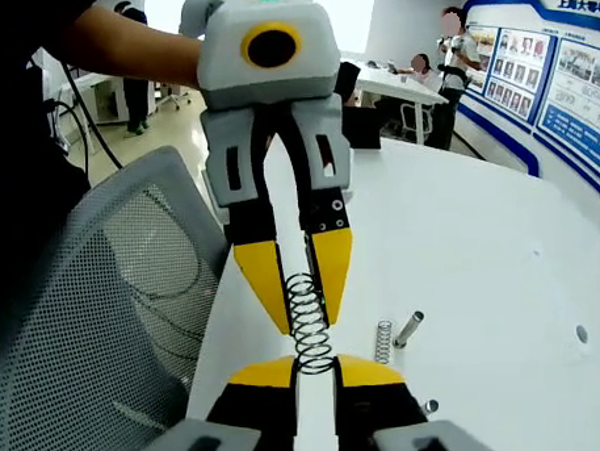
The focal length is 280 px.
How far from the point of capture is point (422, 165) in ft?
2.220

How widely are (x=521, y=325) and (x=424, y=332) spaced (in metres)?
0.178

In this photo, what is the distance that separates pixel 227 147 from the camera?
14.6 cm

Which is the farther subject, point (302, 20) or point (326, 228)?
point (326, 228)

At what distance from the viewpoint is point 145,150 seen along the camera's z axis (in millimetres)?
2370

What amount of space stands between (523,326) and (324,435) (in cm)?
32.3

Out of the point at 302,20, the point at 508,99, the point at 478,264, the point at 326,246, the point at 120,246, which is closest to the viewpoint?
the point at 302,20

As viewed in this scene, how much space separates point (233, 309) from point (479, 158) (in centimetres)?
389.1

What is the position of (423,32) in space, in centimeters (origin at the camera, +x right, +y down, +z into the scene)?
(197.0, -320.0, 341.1)

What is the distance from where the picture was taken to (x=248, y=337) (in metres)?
0.277

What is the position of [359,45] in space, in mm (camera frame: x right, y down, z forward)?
(915, -2936, 3753)

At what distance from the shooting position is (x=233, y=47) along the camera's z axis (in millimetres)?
108

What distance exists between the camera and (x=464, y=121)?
11.298ft

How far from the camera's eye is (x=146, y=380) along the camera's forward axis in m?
0.223

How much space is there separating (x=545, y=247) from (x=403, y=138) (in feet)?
7.489

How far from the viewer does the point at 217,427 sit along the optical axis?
0.052 meters

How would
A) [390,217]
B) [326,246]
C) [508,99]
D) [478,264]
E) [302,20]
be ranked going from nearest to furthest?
[302,20], [326,246], [478,264], [390,217], [508,99]

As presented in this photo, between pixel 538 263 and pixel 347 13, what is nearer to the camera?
pixel 538 263

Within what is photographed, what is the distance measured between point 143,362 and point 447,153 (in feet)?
3.067

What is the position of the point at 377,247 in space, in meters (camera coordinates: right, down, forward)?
(0.117, 0.034, 0.407)

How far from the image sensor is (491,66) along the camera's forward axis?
257.0 cm

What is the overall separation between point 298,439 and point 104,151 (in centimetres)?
314.0

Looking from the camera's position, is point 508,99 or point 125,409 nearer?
point 125,409
